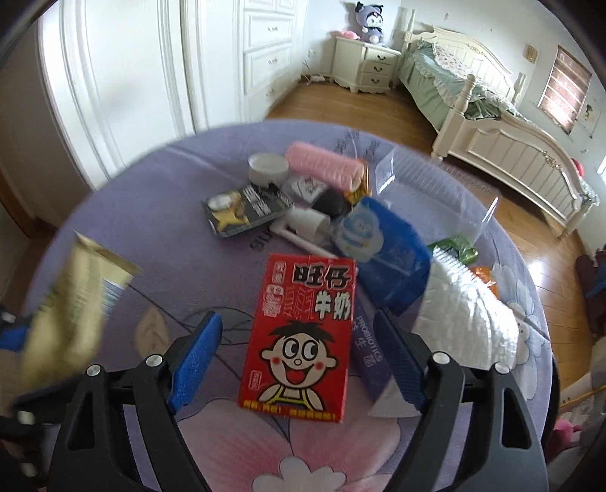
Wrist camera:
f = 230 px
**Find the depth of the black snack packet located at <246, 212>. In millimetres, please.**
170 mm.

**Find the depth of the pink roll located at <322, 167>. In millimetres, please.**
189 mm.

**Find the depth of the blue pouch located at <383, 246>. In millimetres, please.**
144 mm.

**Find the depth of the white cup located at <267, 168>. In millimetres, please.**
188 mm.

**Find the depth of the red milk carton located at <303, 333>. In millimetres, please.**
103 mm.

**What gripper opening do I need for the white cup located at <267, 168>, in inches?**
1.4 in.

